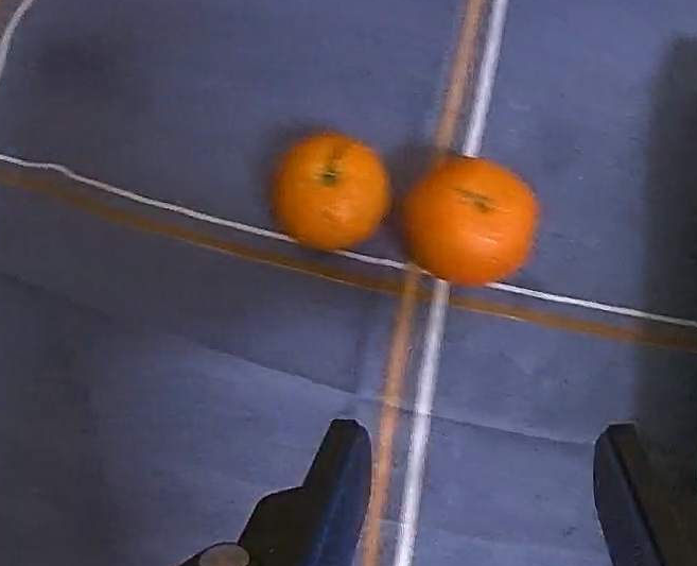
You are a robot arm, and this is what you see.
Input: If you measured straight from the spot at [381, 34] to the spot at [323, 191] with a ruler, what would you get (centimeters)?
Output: I get 8.1 cm.
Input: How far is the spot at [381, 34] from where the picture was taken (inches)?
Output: That's 9.1 in.
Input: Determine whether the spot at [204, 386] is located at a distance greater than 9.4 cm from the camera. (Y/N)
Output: Y
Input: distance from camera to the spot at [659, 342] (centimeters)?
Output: It's roughly 19.0 cm from the lens.
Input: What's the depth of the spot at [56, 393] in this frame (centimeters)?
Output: Somewhere near 19.6 cm.
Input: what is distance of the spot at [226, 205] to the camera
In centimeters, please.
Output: 21.3 cm from the camera.
